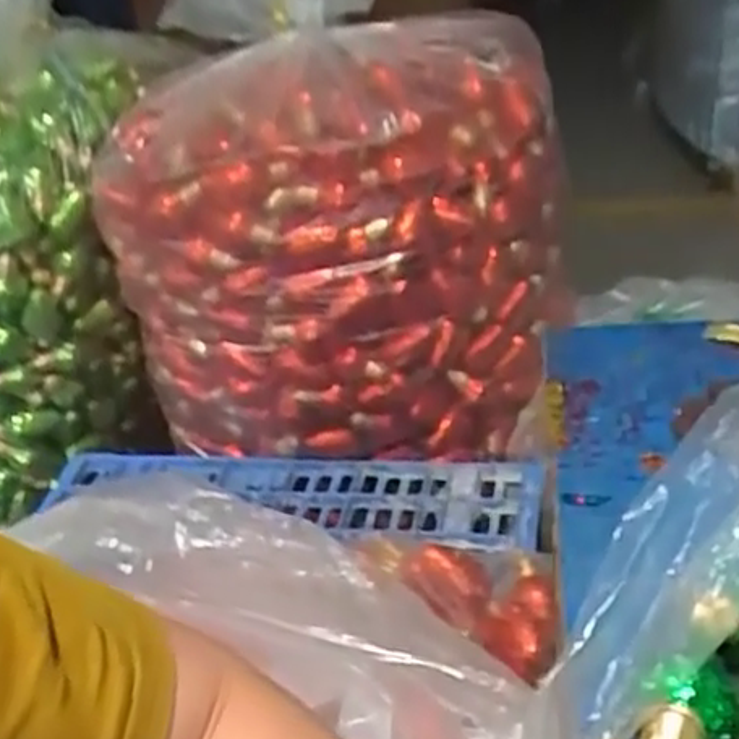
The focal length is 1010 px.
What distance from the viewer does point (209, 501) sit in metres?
0.826

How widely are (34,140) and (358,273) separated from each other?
459 millimetres

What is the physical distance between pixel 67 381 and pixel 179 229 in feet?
1.236

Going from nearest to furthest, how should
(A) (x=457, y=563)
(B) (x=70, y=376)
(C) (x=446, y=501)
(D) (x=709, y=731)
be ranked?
(D) (x=709, y=731)
(A) (x=457, y=563)
(C) (x=446, y=501)
(B) (x=70, y=376)

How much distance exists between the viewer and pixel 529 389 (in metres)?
1.247

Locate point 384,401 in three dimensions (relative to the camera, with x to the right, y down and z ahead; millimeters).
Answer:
(18, 37, 1185)

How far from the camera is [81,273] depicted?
128.3cm

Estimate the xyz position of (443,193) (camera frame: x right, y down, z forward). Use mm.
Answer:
(79, -188, 1076)

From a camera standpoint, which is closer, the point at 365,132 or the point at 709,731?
the point at 709,731

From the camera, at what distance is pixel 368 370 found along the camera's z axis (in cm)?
115.9

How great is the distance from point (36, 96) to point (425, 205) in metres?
0.544

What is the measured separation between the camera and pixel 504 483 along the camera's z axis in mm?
1168

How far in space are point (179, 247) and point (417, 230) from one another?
0.850ft

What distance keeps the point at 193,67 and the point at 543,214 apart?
1.622 feet

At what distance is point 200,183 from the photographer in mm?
1071

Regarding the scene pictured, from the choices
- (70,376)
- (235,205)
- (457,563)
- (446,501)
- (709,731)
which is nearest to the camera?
(709,731)

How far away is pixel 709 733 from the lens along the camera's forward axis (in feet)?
1.571

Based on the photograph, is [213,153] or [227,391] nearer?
[213,153]

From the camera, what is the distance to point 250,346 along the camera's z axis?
3.750 ft

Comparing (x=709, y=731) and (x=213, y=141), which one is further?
(x=213, y=141)

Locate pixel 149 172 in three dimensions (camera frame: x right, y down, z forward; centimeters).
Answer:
(-25.3, -22.7, 115.5)

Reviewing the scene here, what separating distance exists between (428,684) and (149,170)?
717mm

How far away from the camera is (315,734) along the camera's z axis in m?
0.316
